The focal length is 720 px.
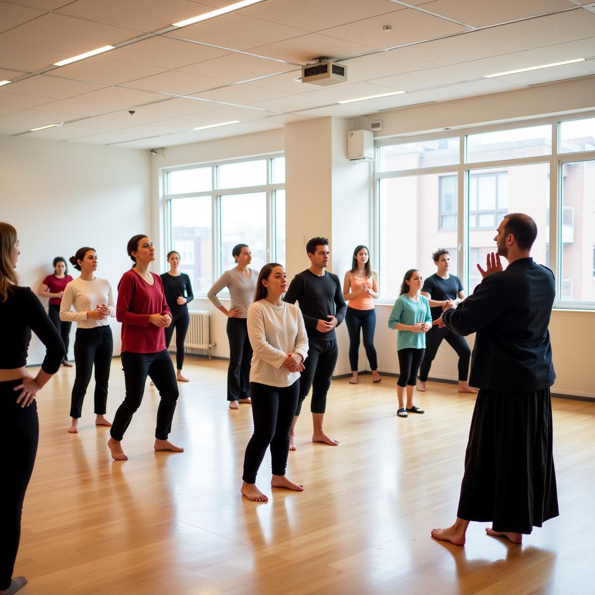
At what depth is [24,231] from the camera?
10570 mm

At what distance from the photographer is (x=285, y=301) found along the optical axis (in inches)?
216

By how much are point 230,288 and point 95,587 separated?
435cm

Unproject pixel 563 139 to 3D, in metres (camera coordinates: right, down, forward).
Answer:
(2.92, -1.73, 7.87)

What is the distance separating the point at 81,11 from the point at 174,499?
339 cm

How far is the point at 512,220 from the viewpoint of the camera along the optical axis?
3621mm

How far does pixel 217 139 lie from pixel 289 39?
5583 mm

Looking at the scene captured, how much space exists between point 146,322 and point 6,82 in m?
3.70

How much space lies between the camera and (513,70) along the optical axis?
6.92 meters

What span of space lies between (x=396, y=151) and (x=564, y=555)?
261 inches

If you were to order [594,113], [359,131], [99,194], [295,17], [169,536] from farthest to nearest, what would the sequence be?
[99,194] > [359,131] > [594,113] > [295,17] > [169,536]

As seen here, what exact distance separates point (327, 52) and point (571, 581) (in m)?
4.55

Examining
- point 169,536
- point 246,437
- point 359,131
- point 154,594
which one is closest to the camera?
point 154,594

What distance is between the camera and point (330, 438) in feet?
19.6

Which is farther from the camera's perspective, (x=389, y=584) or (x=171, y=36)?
(x=171, y=36)

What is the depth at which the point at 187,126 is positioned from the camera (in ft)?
32.6

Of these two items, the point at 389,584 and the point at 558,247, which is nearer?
the point at 389,584

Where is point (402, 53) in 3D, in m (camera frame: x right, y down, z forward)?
(0.91, -2.11, 6.20)

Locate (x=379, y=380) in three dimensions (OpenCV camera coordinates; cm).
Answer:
(104, 104, 905)

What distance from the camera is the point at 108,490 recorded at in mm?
4707

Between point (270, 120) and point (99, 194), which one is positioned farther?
point (99, 194)

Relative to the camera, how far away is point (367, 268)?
9039mm

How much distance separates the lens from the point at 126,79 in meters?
7.09
